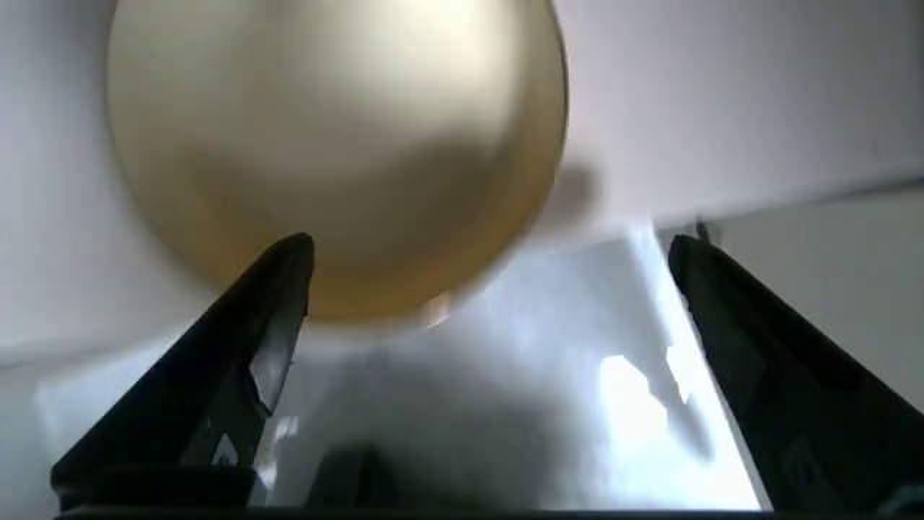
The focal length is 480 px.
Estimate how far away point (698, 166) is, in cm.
16.7
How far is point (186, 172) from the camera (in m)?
0.179
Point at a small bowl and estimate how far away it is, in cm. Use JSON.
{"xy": [332, 130], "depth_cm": 18.3}
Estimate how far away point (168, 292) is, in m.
0.192
